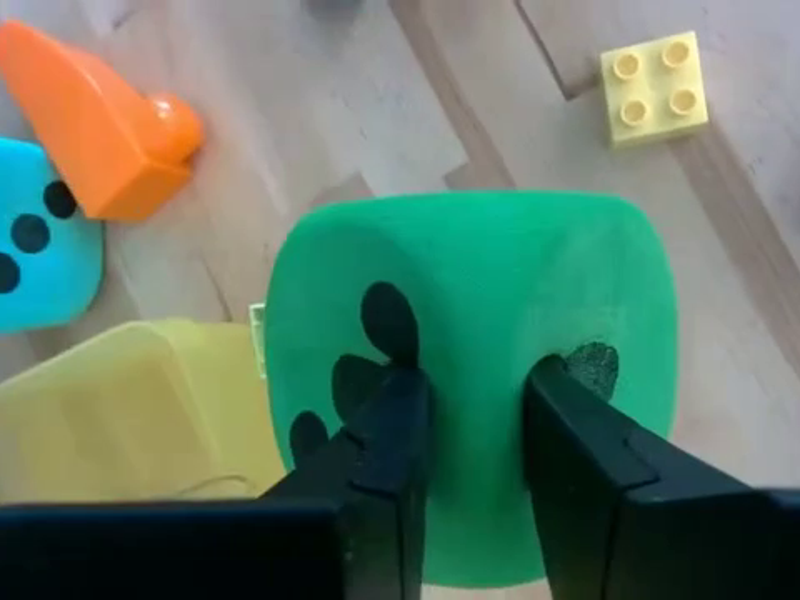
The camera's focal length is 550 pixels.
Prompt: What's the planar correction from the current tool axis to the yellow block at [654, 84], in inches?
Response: right: 2.6, then up: 2.3

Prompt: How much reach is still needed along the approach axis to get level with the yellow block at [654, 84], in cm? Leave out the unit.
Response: 10.4

